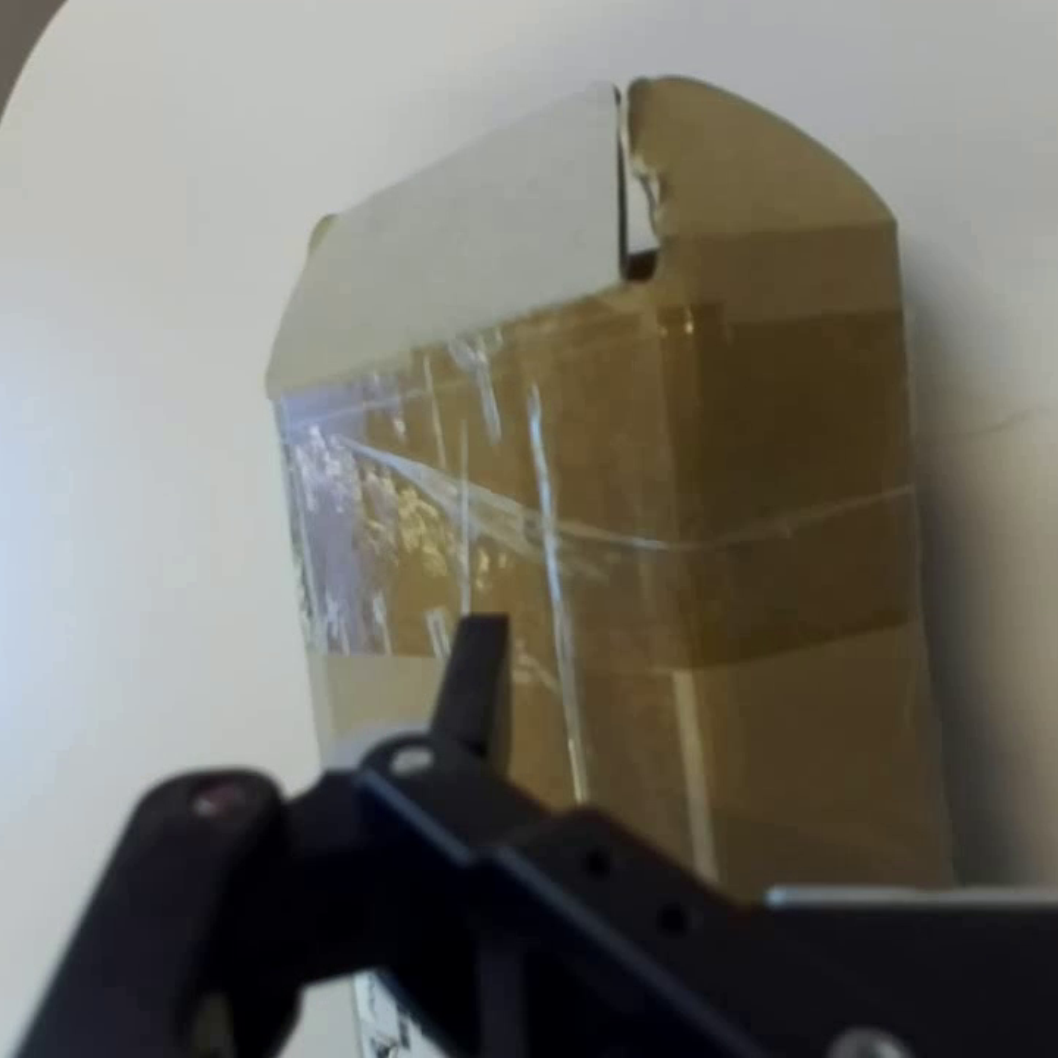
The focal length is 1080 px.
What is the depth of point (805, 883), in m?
0.169
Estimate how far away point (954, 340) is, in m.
0.201
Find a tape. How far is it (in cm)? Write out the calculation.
Location: (529, 441)
Edges: (579, 302), (628, 671)
Apparent size = sqrt((628 - 579)**2 + (671 - 302)**2) = 372 px
True size ~ 5.9 cm
Depth = focal length * true size / apparent size = 1080 * 5.9 / 372 = 17.1 cm
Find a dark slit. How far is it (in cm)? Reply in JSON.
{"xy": [642, 265], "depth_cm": 17.1}
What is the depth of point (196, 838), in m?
0.101
